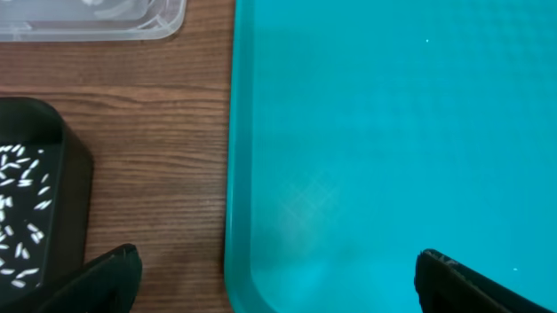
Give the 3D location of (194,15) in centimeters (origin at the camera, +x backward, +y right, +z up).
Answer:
(-22.9, -6.7, 11.2)

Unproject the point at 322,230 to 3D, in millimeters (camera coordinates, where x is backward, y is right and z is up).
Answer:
(-180, 27, -47)

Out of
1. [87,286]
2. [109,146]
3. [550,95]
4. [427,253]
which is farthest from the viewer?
[550,95]

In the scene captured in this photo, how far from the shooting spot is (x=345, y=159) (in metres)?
0.197

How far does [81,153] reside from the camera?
16.3 cm

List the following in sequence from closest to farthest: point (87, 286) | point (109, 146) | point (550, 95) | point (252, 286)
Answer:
point (87, 286)
point (252, 286)
point (109, 146)
point (550, 95)

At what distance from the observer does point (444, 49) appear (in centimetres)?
23.5

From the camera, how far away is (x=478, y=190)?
0.647 ft

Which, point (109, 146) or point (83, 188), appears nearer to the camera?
point (83, 188)

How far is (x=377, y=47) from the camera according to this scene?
0.231 m

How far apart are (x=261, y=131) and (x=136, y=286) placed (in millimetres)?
126

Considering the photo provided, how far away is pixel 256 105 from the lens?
20.5cm

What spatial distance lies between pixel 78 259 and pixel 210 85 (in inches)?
5.34

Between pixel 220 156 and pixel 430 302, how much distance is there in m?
0.144

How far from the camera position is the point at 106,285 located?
7.7 cm

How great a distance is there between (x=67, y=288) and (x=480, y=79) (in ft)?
0.922

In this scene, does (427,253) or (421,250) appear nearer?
(427,253)

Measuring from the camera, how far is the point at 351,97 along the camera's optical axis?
0.700ft

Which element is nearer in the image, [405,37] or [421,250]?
[421,250]

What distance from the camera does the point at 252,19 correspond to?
8.96 inches

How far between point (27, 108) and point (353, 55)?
0.694ft

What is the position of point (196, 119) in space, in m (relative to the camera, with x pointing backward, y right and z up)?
(-0.200, -0.056, 0.026)

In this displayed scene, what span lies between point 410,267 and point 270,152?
0.114 meters
